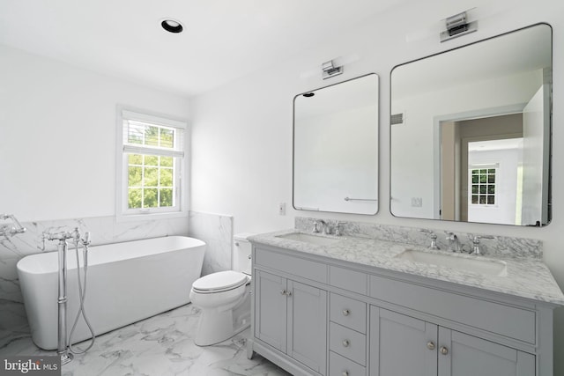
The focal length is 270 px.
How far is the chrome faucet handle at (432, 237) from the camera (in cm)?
166.9
